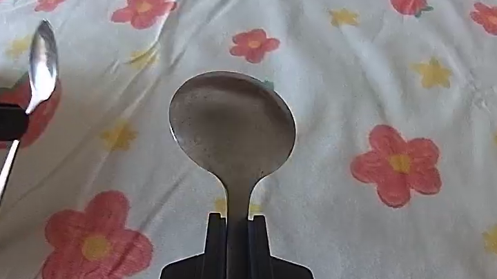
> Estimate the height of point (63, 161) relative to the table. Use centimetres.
It's 0.0 cm up.
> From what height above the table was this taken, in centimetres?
The camera is at 21.1 cm.
